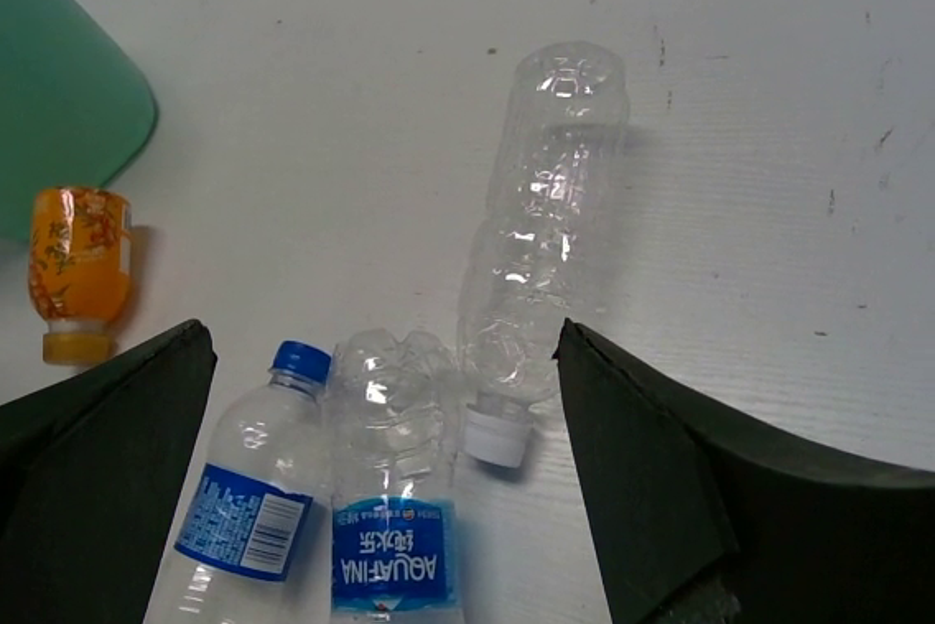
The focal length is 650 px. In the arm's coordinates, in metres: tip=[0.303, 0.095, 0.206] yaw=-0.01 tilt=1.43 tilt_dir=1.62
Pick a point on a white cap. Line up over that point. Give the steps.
White cap: at (497, 440)
Where the gripper would land: (551, 493)
Offset right in the picture ≈ -0.017 m
Offset up in the picture ≈ 0.020 m
Picture right, in the arm's axes = (cos(yaw), sin(yaw)) = (cos(-0.01), sin(-0.01)) = (1.000, -0.010)
Picture up, in the arm's axes = (-sin(yaw), cos(yaw)) = (0.010, 1.000)
Move = offset right × picture right + offset up × picture up = -0.017 × (1.000, -0.010) + 0.020 × (0.010, 1.000) = (-0.017, 0.020) m
New position = tip + move = (0.303, 0.095) + (-0.017, 0.020) = (0.286, 0.115) m
Length of the move = √((-0.017)² + 0.020²) = 0.026 m
Lined up before moving (within 0.02 m)? 0.026 ≥ 0.02, so no
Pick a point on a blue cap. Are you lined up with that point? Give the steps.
Blue cap: at (297, 358)
Where the gripper would land: (551, 493)
Offset right in the picture ≈ -0.121 m
Offset up in the picture ≈ 0.070 m
Picture right, in the arm's axes = (cos(yaw), sin(yaw)) = (cos(-0.01), sin(-0.01)) = (1.000, -0.010)
Picture up, in the arm's axes = (-sin(yaw), cos(yaw)) = (0.010, 1.000)
Move = offset right × picture right + offset up × picture up = -0.121 × (1.000, -0.010) + 0.070 × (0.010, 1.000) = (-0.120, 0.071) m
New position = tip + move = (0.303, 0.095) + (-0.120, 0.071) = (0.183, 0.166) m
Length of the move = √((-0.120)² + 0.071²) = 0.139 m
Lined up (within 0.02 m)? 0.139 ≥ 0.02, so no
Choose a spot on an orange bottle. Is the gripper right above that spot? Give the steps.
Orange bottle: at (79, 223)
Where the gripper would land: (551, 493)
Offset right in the picture ≈ -0.284 m
Offset up in the picture ≈ 0.178 m
Picture right, in the arm's axes = (cos(yaw), sin(yaw)) = (cos(-0.01), sin(-0.01)) = (1.000, -0.010)
Picture up, in the arm's axes = (-sin(yaw), cos(yaw)) = (0.010, 1.000)
Move = offset right × picture right + offset up × picture up = -0.284 × (1.000, -0.010) + 0.178 × (0.010, 1.000) = (-0.282, 0.181) m
New position = tip + move = (0.303, 0.095) + (-0.282, 0.181) = (0.021, 0.276) m
Length of the move = √((-0.282)² + 0.181²) = 0.335 m
Lined up (within 0.02 m)? 0.335 ≥ 0.02, so no
